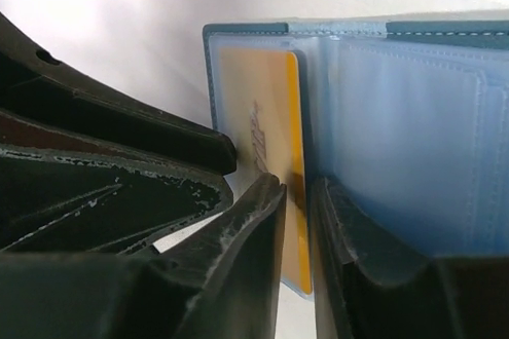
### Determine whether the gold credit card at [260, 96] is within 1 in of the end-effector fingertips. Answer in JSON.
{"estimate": false}

